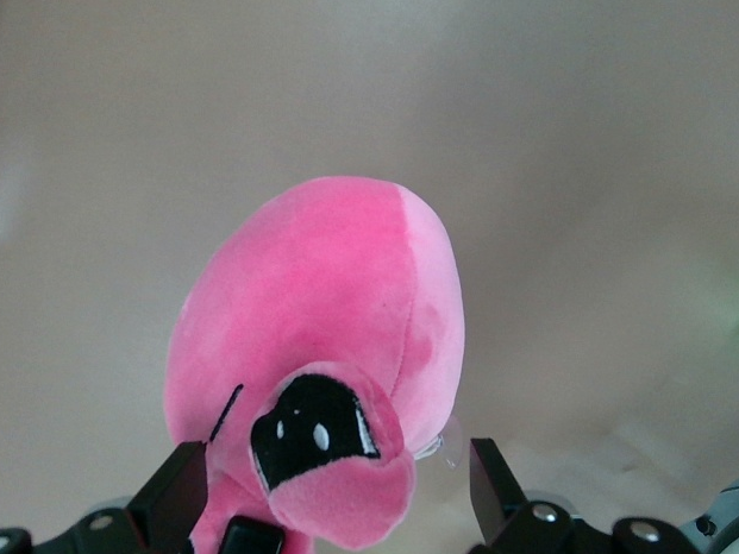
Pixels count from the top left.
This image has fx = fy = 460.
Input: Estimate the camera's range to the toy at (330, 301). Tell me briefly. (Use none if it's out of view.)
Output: 17.9 centimetres, roughly.
